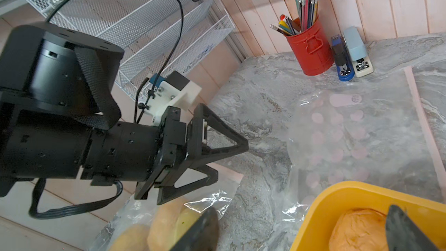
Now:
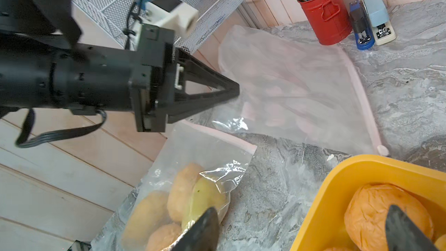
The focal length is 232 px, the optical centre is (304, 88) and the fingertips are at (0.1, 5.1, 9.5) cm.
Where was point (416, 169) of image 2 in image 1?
[394, 194]
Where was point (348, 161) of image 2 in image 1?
[333, 187]
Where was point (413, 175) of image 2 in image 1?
[392, 200]
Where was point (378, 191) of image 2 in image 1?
[360, 216]
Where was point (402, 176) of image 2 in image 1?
[381, 201]
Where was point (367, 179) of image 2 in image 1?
[350, 205]
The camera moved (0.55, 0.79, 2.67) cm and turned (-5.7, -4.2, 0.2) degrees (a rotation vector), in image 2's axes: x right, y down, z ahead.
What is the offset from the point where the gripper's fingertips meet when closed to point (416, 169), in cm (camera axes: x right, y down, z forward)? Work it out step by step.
In image 1: (394, 194)
Lens distortion: small
Without the rotation = (394, 194) rotated by (5.7, 4.2, -0.2) degrees = (410, 170)
Shift in x = 410 - 416 = -6 px, too small to triangulate
Depth ≈ 22.0 cm
Right of the camera ≈ 10.7 cm
Down from the camera ≈ 7.2 cm
Offset = (right, down, depth) - fingertips = (10.7, 7.2, 22.0) - (0.1, 5.1, 9.5) = (10.6, 2.1, 12.5) cm
Between the fingers? no
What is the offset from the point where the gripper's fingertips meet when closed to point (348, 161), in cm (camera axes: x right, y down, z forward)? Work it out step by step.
In image 1: (333, 187)
Lens distortion: small
Without the rotation = (333, 187) rotated by (5.7, 4.2, -0.2) degrees = (349, 162)
Shift in x = 349 - 348 = 1 px, too small to triangulate
Depth ≈ 25.9 cm
Right of the camera ≈ 5.0 cm
Down from the camera ≈ 7.6 cm
Offset = (right, down, depth) - fingertips = (5.0, 7.6, 25.9) - (0.1, 5.1, 9.5) = (4.9, 2.5, 16.4) cm
Between the fingers? no
